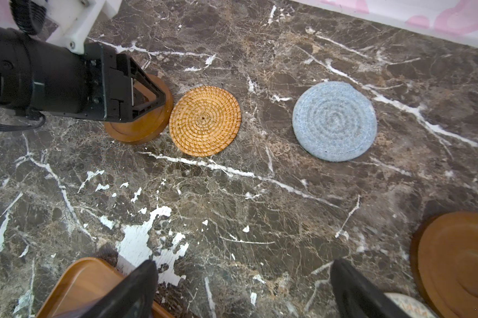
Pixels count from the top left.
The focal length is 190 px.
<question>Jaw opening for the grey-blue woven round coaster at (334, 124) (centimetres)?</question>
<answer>10.5</answer>
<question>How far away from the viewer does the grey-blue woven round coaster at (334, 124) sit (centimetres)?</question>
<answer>24.0</answer>
